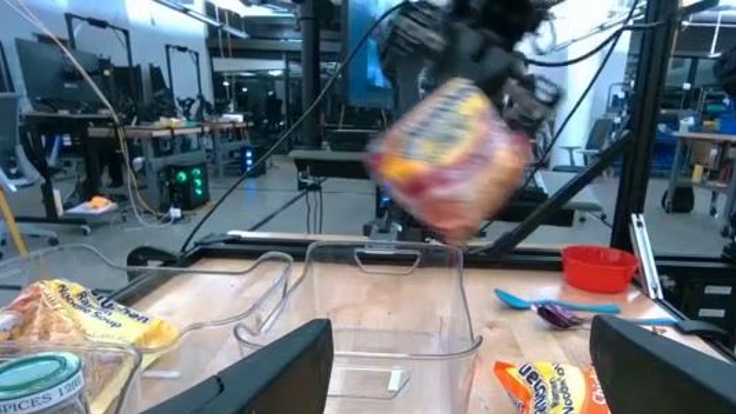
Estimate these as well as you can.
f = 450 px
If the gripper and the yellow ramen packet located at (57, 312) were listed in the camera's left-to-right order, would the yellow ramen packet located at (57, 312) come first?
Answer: yes
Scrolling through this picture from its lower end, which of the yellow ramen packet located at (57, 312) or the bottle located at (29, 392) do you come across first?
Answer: the bottle
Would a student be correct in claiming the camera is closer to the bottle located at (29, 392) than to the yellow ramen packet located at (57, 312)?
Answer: yes
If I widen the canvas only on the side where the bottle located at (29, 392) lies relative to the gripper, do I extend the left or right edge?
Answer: left
